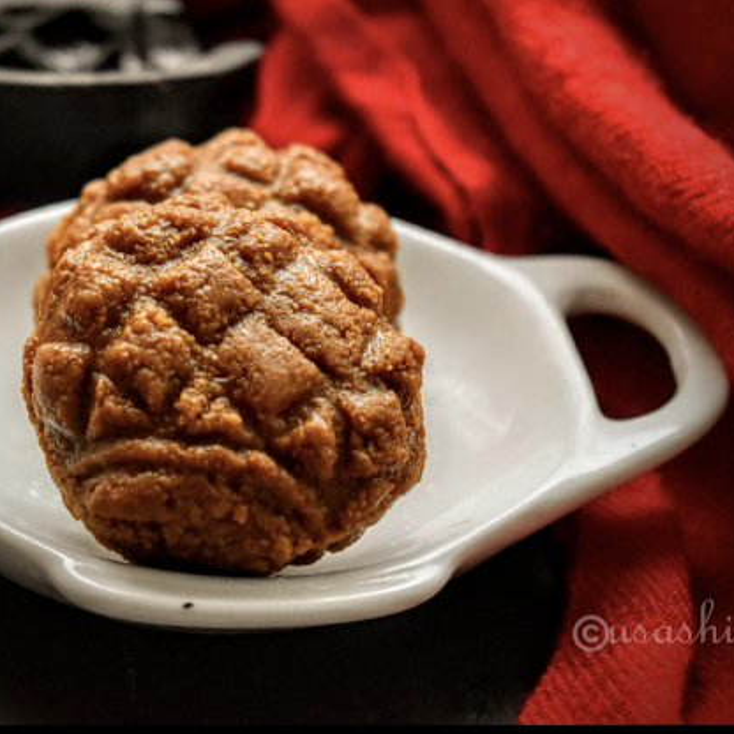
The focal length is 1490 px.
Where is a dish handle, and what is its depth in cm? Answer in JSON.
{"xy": [673, 336], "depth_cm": 21.9}
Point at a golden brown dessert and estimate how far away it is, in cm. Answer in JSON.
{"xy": [221, 389], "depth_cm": 17.7}
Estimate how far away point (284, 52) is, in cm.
26.8
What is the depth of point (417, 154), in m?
0.25
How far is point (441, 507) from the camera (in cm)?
20.1
